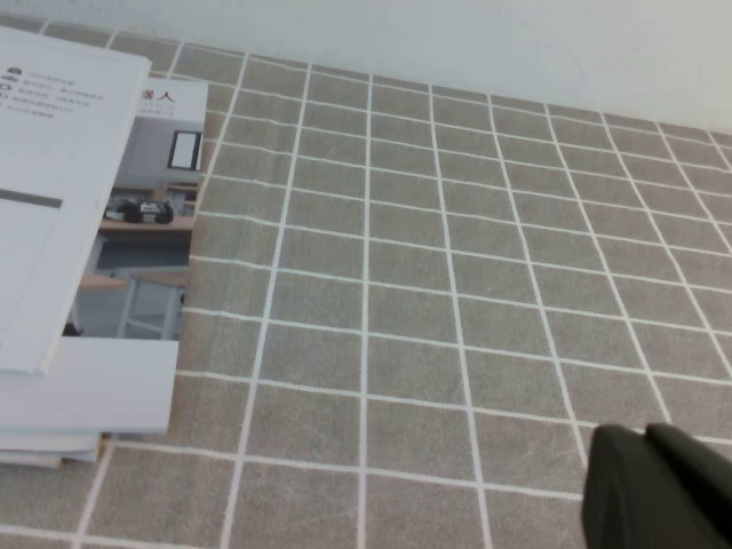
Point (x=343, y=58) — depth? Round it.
0.55 meters
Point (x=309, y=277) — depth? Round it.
0.36 meters
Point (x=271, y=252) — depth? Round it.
0.37 meters
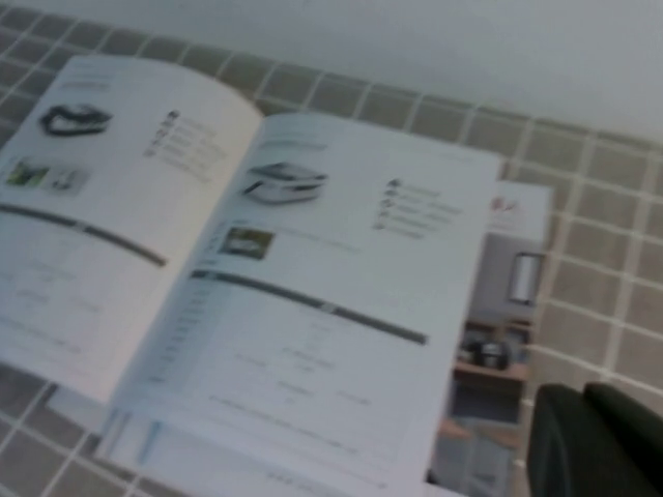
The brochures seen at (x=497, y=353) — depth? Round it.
0.41 meters
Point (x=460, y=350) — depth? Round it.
0.41 meters
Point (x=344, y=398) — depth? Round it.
0.39 meters
